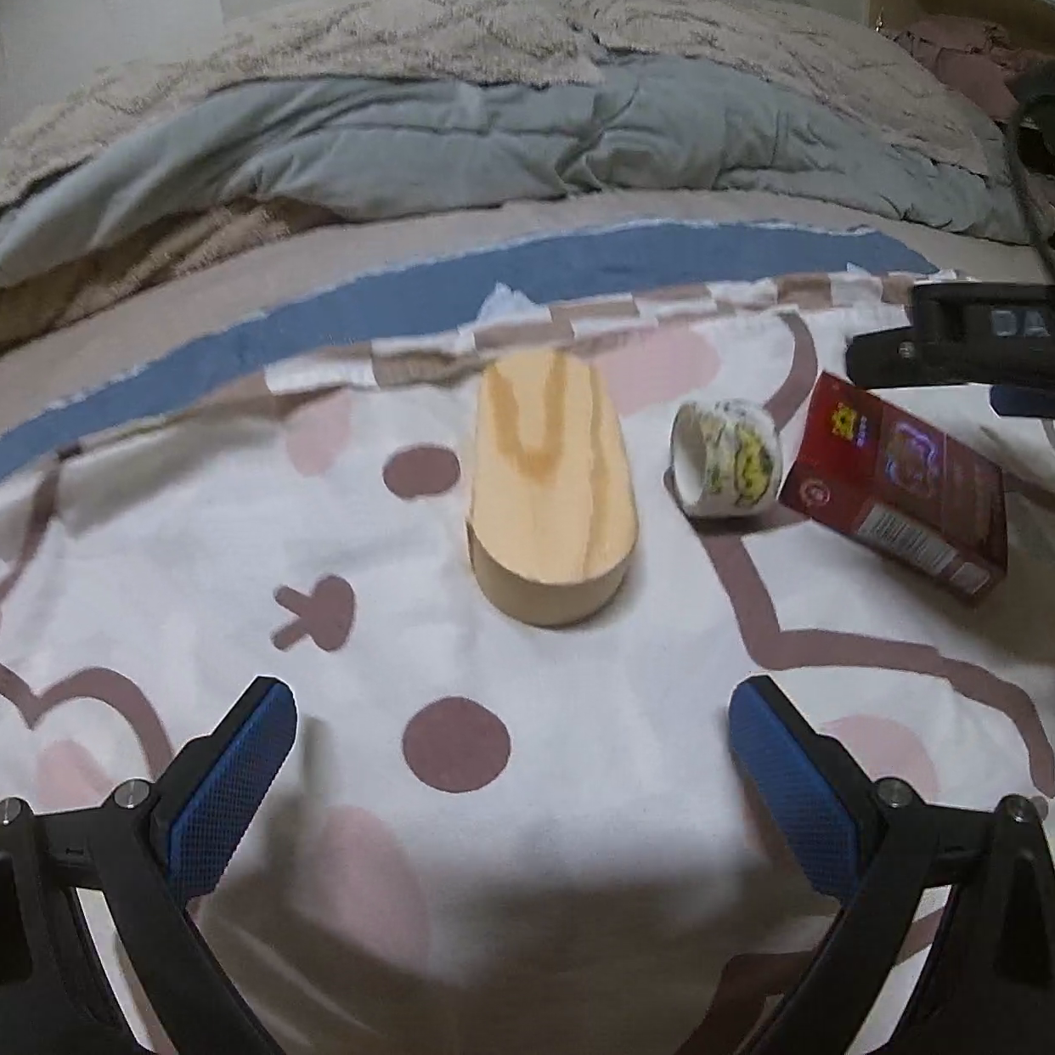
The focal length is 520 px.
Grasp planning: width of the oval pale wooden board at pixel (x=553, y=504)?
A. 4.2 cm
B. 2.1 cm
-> A
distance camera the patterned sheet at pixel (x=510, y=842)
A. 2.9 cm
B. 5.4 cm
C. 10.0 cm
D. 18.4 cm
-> C
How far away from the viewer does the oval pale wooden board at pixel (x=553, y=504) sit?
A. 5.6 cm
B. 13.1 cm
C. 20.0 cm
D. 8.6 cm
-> B
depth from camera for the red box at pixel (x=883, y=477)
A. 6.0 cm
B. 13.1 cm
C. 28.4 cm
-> B
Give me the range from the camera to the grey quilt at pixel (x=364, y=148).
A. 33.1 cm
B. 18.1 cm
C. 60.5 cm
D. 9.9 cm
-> A
